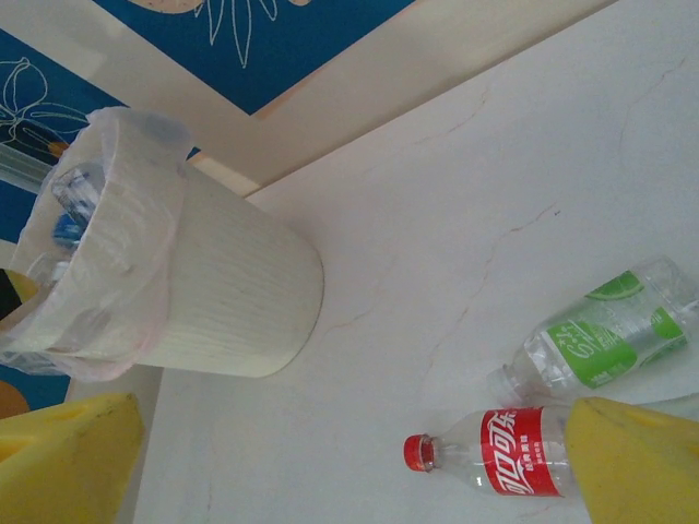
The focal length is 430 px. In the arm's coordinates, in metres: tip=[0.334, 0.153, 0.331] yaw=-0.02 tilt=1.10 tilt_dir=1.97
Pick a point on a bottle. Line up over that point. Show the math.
Bottle: pixel (639, 317)
Where the gripper would land: (622, 465)
Error right in the picture ~ 0.042 m
Error up in the picture ~ 0.089 m
Picture right, in the arm's axes = (cos(yaw), sin(yaw)) = (cos(-0.02), sin(-0.02)) = (1.000, -0.020)
Picture up, in the arm's axes = (-sin(yaw), cos(yaw)) = (0.020, 1.000)
Move = error right * picture right + error up * picture up = 0.042 * (1.000, -0.020) + 0.089 * (0.020, 1.000) = (0.044, 0.088) m
Goal = tip + move = (0.334, 0.153) + (0.044, 0.088) = (0.378, 0.241) m
Distance to move = sqrt(0.044**2 + 0.088**2) = 0.098 m
Lined up before moving (within 0.02 m)? 0.098 >= 0.02, so no
